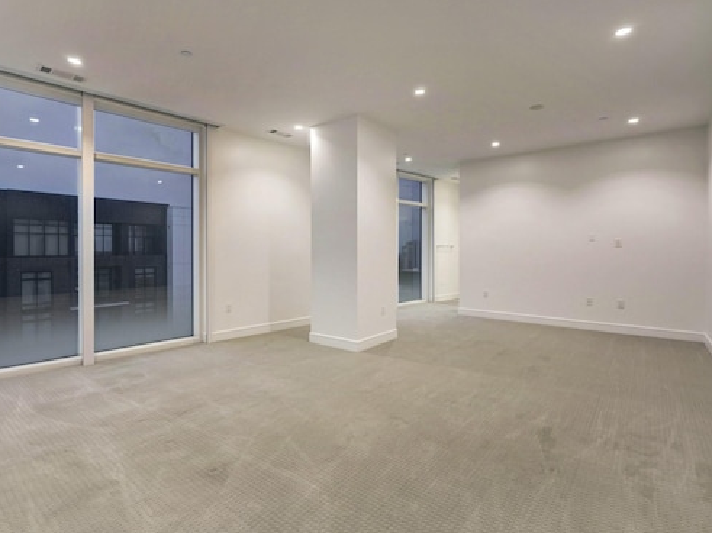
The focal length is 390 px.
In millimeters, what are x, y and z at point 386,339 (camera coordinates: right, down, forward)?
(396, 992, 5346)

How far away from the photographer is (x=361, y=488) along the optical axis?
2.07 m

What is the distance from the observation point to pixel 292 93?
403cm

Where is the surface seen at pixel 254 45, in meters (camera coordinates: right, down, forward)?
(-0.84, -1.82, 3.08)

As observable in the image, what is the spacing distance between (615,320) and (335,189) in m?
4.73

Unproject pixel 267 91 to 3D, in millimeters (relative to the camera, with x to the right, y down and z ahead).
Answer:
(-944, -1848, 3979)

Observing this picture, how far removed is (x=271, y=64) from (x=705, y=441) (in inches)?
170

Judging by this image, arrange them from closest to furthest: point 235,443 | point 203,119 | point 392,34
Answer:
point 235,443, point 392,34, point 203,119

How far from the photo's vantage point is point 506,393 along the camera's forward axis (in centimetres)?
353

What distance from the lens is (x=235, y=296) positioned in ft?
18.0

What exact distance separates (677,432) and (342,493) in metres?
2.43

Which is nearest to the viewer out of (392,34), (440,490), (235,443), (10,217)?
(440,490)

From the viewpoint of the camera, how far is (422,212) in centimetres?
923

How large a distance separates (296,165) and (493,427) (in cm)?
484

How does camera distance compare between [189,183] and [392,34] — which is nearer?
[392,34]

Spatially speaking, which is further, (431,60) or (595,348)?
(595,348)

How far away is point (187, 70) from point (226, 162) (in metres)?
1.90

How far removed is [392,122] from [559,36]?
2302mm

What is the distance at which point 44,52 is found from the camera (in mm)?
3097

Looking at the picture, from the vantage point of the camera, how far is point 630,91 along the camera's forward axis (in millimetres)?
4228

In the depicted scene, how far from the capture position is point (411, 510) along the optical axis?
1.91m

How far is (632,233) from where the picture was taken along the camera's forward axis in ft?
19.7
